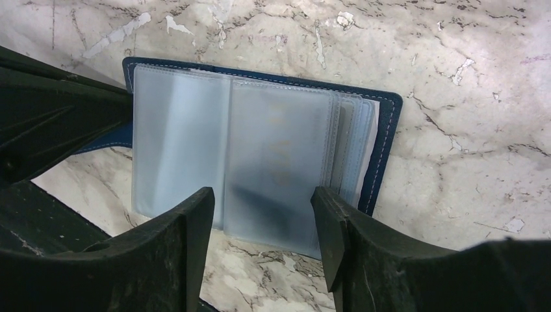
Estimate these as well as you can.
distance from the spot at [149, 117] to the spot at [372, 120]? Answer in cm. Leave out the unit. 12.8
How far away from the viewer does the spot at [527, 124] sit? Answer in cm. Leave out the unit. 12.5
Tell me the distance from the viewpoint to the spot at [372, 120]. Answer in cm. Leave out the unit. 13.8
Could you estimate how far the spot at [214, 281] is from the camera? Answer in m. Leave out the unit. 0.208
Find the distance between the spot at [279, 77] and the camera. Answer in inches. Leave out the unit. 6.1
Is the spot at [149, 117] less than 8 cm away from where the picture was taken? no
